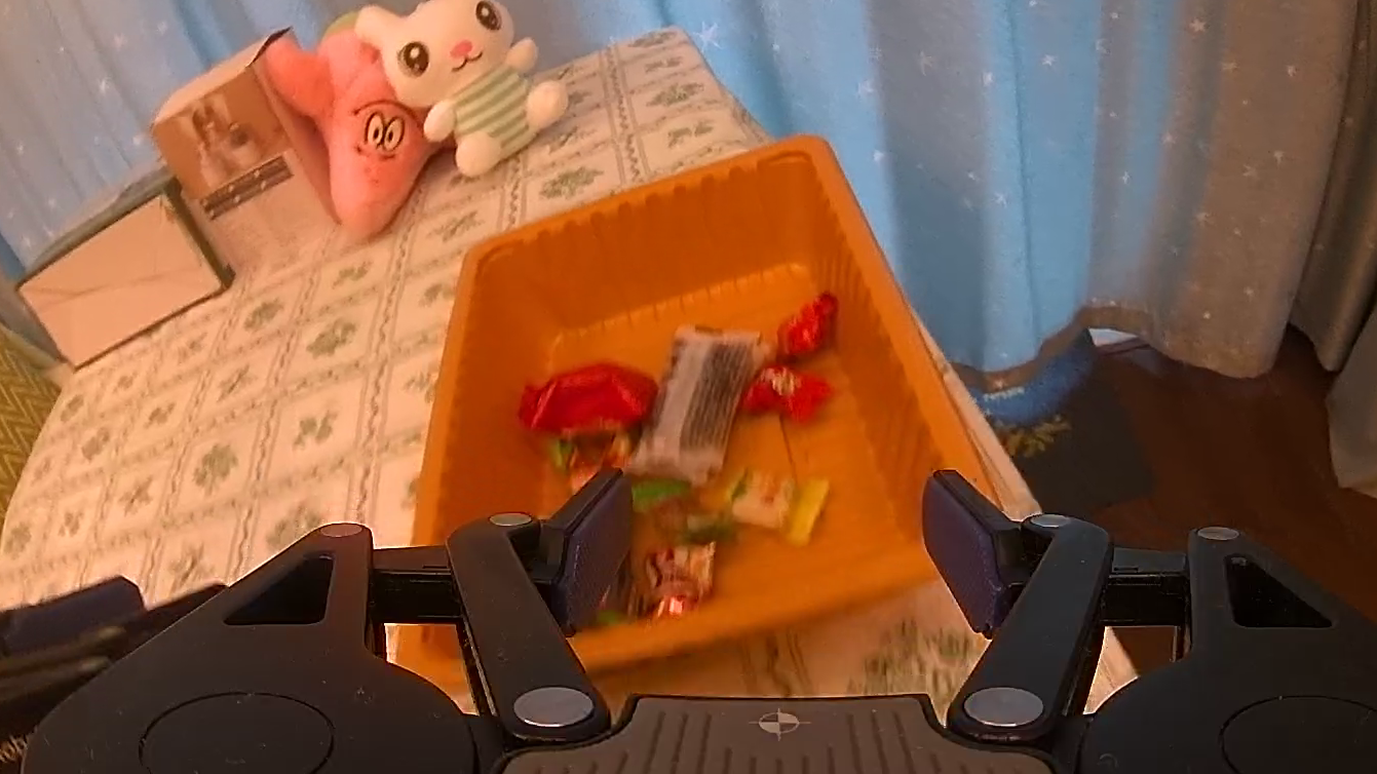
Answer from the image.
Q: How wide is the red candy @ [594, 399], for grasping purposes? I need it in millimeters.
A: 33 mm.
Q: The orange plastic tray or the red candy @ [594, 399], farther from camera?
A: The orange plastic tray.
